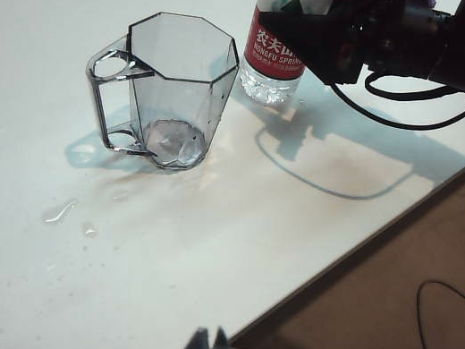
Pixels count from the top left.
The mug measures 10.1 centimetres across.
